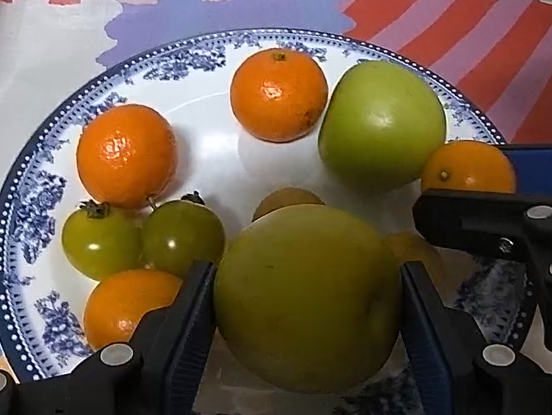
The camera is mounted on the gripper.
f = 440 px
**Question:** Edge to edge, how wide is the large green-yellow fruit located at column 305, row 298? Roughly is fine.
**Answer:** My estimate is 44 millimeters.

